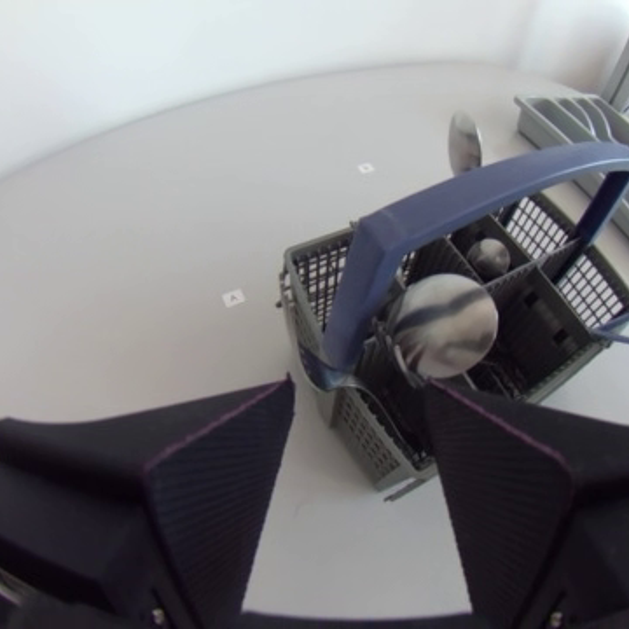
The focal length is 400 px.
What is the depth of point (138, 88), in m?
0.474
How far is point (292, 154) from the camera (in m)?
0.475
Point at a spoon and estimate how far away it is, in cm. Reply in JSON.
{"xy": [446, 324], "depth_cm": 15.8}
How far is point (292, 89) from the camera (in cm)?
57.4
